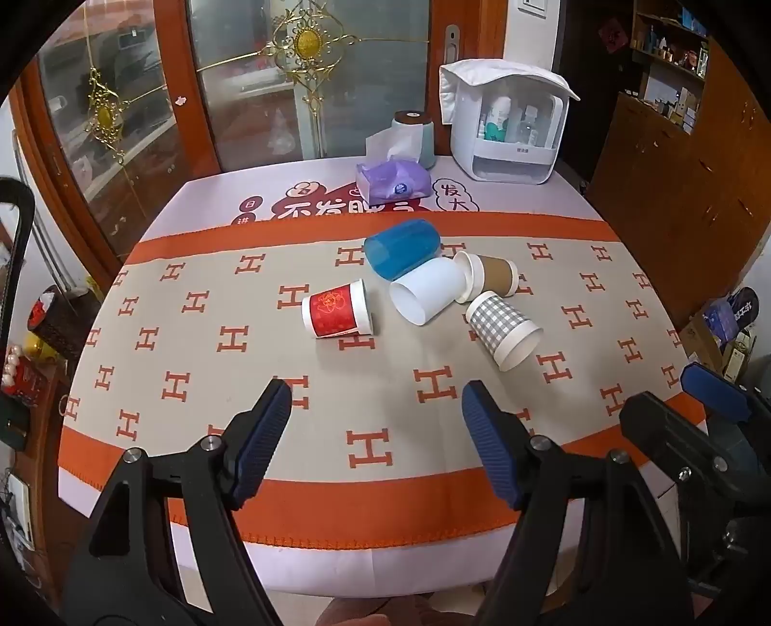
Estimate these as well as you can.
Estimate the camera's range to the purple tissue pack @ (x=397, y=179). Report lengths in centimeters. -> ~56.9 cm.
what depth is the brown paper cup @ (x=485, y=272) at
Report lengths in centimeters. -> ~38.4 cm.
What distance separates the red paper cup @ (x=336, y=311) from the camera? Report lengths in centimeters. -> ~35.4 cm.
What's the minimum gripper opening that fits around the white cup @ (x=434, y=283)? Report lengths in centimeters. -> ~6.5 cm.
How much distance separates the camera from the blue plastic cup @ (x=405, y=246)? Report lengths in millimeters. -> ~431 mm.
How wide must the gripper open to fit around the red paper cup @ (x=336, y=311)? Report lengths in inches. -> ~2.3 in.
